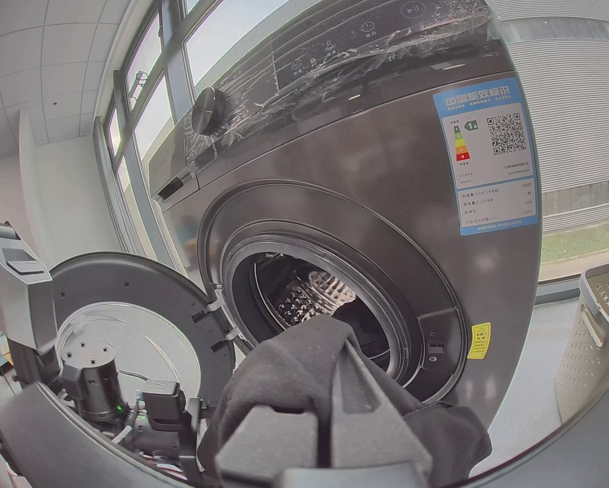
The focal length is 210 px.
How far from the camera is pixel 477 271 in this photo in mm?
142

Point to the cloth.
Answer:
(294, 372)

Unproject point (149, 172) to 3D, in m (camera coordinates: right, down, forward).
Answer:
(-0.344, -0.150, 0.381)

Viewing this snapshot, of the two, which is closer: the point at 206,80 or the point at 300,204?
the point at 300,204

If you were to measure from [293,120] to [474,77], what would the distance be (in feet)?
0.498

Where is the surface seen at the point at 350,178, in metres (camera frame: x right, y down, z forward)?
(0.039, -0.056, 0.169)

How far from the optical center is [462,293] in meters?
0.156

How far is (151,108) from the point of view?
1.499 m

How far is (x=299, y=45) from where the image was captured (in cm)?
13.5

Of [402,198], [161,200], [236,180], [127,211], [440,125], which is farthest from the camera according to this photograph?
[127,211]

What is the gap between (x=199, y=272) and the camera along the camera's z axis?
413 mm

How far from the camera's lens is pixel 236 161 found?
227 mm

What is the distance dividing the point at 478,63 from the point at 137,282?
1.689 feet

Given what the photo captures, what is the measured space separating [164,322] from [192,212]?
0.704 feet

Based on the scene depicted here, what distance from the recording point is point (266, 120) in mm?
179

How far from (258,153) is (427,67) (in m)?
0.173

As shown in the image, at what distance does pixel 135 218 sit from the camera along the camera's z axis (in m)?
2.453

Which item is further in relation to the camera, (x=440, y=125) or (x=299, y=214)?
(x=299, y=214)
